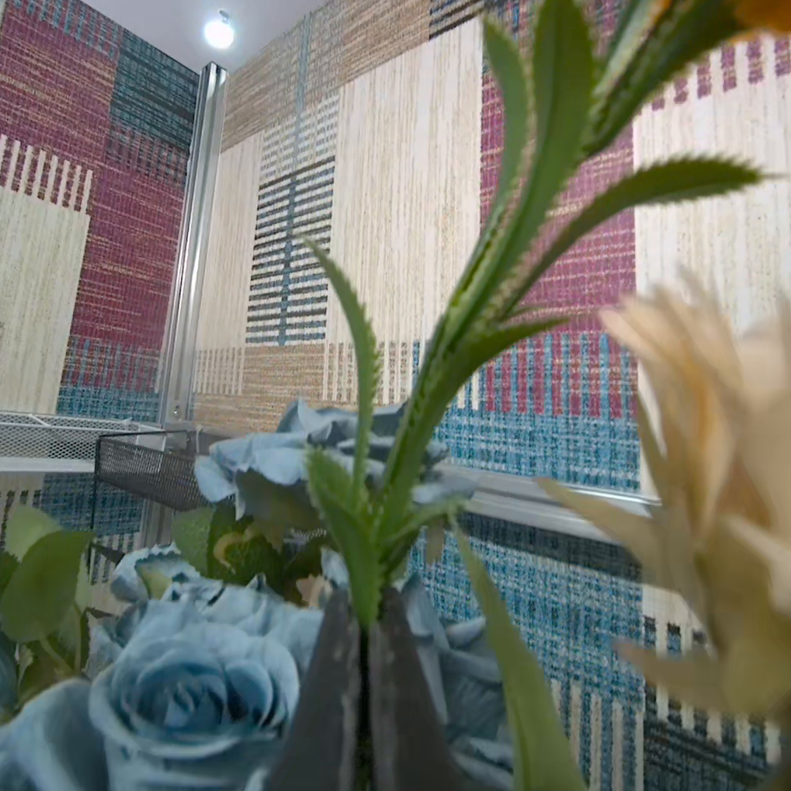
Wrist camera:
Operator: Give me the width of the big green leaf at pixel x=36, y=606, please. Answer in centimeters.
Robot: 2.2
